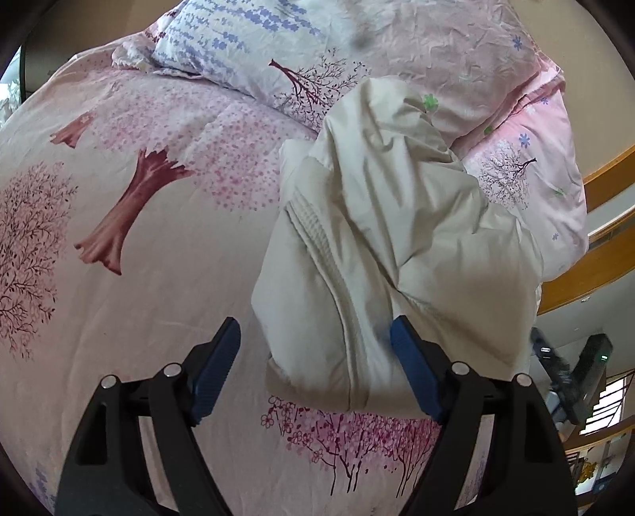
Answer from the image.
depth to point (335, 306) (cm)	11
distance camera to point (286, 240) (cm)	12
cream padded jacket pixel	(389, 245)
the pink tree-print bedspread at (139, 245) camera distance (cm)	12
